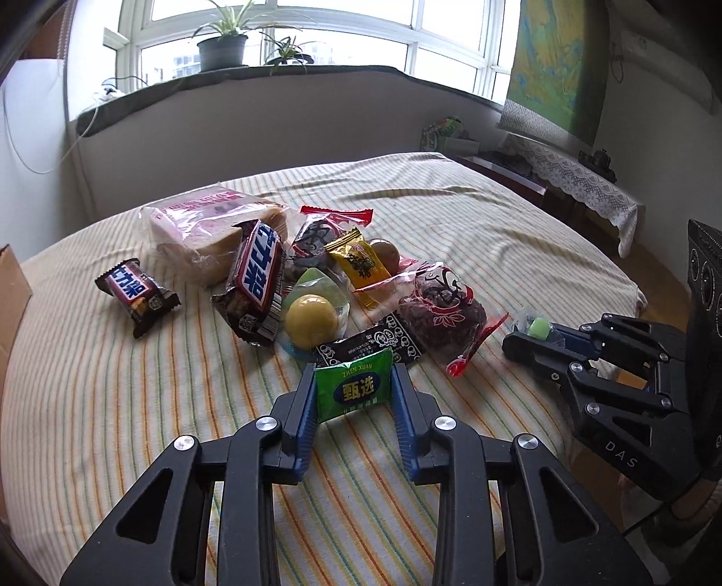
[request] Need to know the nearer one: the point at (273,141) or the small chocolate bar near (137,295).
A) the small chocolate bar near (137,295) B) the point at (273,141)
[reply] A
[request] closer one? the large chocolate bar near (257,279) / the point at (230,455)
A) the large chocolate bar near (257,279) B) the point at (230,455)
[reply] B
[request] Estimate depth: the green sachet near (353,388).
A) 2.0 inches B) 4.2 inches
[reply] B
